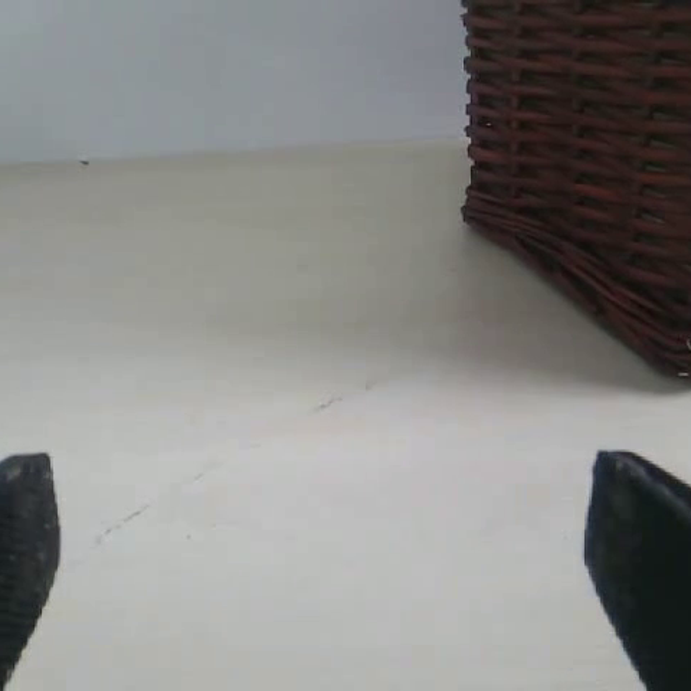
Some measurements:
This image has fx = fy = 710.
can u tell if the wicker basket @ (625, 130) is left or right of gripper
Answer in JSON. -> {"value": "right"}
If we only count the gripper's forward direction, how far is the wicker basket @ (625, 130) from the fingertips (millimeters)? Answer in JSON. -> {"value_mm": 298}
